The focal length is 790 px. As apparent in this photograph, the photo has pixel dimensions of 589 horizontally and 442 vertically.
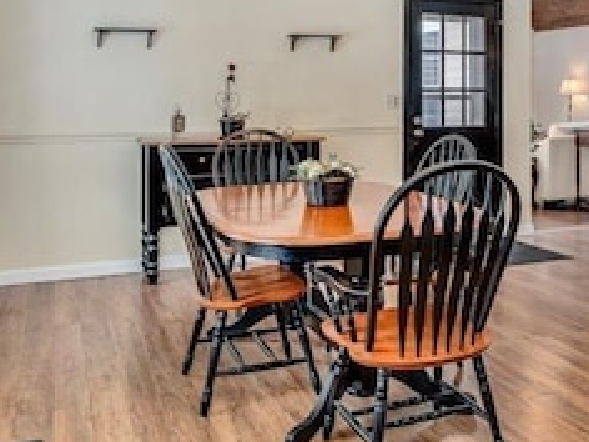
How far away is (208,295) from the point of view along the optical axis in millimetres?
3146

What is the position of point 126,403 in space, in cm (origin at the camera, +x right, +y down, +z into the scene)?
(-63, 68, 332)

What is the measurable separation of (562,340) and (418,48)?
2960mm

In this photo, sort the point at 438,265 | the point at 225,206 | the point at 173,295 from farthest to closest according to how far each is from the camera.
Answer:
the point at 173,295 → the point at 225,206 → the point at 438,265

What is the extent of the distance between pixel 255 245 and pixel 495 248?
79 centimetres

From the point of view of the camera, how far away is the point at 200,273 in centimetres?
316

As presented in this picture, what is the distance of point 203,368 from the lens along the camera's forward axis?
370 cm

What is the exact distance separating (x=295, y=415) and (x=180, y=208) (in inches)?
35.0

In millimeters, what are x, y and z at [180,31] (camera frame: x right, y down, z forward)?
(-768, -1318, 5471)

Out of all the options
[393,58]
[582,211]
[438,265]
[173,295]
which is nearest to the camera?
[438,265]

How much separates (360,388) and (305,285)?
466 millimetres

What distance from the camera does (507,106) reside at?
6273mm

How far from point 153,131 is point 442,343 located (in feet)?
11.5

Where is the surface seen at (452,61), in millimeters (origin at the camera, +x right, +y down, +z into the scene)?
(1289, -1293, 6168)

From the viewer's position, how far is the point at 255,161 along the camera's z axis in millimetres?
4734

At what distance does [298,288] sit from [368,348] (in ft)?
2.75

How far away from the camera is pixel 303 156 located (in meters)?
5.39

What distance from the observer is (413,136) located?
20.1 feet

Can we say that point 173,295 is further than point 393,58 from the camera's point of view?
No

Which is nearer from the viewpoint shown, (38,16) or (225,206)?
(225,206)

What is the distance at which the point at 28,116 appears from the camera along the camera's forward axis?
17.3 feet

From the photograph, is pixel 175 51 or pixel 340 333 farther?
pixel 175 51

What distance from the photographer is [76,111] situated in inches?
211
